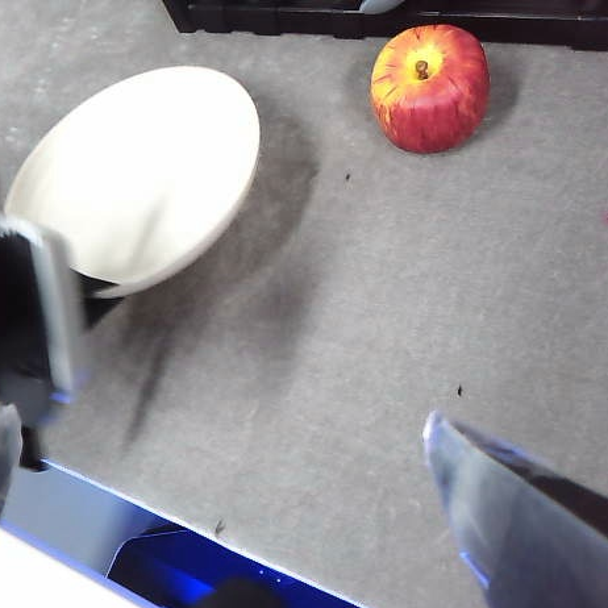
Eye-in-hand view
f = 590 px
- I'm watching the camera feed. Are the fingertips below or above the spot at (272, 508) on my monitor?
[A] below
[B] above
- [B] above
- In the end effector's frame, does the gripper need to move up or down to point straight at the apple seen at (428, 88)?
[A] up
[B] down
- [A] up
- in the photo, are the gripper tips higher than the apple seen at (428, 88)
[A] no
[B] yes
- [A] no
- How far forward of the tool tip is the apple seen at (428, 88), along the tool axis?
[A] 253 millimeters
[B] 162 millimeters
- [A] 253 millimeters
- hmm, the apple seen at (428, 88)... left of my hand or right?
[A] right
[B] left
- [A] right
